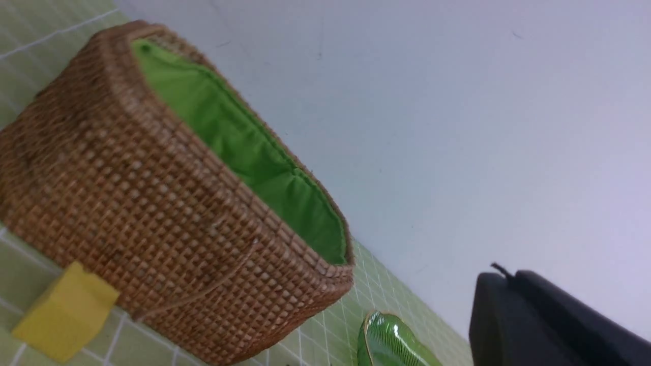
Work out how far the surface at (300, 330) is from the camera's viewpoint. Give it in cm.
~51.1 centimeters

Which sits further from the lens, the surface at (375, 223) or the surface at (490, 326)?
The surface at (375, 223)

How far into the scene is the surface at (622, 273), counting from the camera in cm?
~90.1 centimeters

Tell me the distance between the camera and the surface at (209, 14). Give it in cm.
~65.7 centimeters

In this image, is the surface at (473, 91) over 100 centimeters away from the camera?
No

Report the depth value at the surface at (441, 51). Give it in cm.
~68.7 centimeters

